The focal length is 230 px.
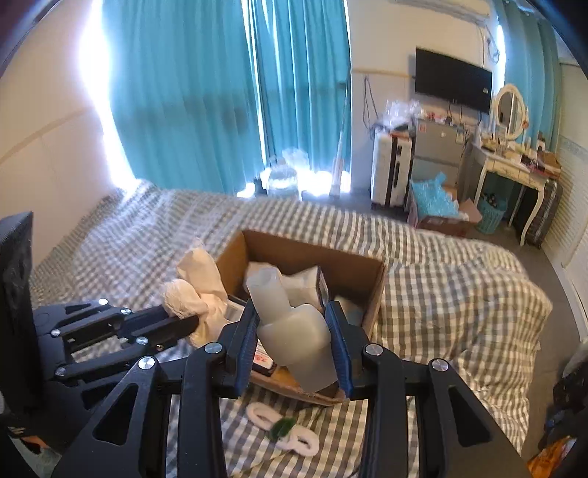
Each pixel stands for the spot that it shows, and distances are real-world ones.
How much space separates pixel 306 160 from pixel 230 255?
6.380 feet

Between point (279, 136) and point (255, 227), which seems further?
point (279, 136)

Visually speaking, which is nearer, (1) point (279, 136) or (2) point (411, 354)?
(2) point (411, 354)

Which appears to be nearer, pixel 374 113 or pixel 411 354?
pixel 411 354

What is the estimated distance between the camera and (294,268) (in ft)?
1.143

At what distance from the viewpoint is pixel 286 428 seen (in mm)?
206

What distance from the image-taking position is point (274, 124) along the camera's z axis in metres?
2.040

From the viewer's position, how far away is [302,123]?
77.41 inches

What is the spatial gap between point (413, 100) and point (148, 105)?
1.938 meters

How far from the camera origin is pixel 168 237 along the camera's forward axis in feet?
1.717

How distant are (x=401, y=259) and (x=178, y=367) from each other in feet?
1.452

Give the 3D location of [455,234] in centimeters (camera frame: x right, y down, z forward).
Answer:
(105.3, -8.3, 120.1)

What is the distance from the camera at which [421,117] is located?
126.8 cm

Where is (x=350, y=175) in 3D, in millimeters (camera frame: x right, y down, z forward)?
(556, -692, 2095)

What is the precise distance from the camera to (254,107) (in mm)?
1892

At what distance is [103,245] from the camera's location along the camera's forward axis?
0.419m

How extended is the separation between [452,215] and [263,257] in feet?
4.230

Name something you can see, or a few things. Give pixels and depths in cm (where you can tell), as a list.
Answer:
- white looped band (283, 426)
- pale soft bottle (290, 323): 10.3 cm
